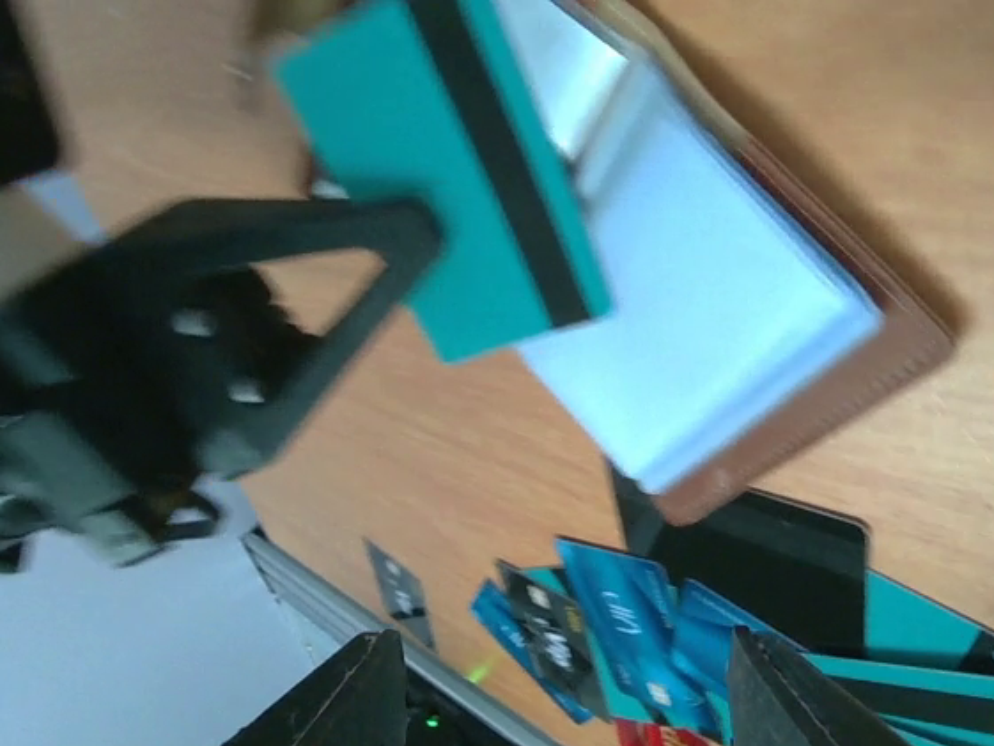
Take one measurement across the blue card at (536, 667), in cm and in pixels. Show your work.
True size ≈ 8.6 cm
Endpoints: (480, 593), (577, 722)
Size in the image = sqrt((577 - 480)^2 + (722 - 593)^2) = 161 px
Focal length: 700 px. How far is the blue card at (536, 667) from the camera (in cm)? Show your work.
Distance from the camera = focal length * true size / size in the image = 700 * 8.6 / 161 = 37.4 cm
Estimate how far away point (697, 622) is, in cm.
24.0
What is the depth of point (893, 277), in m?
0.13
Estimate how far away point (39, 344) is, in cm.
14.5
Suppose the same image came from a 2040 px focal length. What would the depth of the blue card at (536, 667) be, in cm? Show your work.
Distance from the camera = focal length * true size / size in the image = 2040 * 8.6 / 161 = 109.0 cm
